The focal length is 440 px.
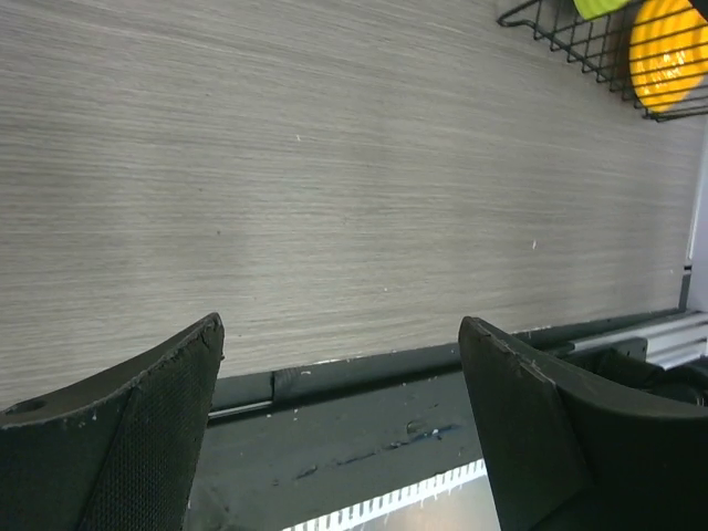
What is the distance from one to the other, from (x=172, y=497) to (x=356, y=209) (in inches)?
10.54

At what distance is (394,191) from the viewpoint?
0.362 meters

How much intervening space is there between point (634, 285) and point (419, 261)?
36.9 cm

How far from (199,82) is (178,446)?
24.1cm

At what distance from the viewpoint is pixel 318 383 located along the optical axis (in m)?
0.366

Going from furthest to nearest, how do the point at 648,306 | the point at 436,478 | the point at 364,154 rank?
the point at 648,306 → the point at 436,478 → the point at 364,154

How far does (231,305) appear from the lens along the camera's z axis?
0.308 meters

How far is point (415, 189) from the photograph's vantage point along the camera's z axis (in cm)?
37.3

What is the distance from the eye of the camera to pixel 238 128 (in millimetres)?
292

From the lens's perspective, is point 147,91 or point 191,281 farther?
point 191,281

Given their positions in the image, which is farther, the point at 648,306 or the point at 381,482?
the point at 648,306

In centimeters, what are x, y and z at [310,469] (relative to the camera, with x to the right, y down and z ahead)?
(-3.7, 16.7, 35.8)

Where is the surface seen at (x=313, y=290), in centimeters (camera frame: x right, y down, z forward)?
(-3.2, 1.7, 33.8)

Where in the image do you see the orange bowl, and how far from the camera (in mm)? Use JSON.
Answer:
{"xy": [667, 50], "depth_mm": 446}

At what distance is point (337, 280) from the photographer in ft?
1.140

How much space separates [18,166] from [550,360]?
0.279m

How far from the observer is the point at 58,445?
0.205 feet

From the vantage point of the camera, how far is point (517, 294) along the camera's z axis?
45.7 cm
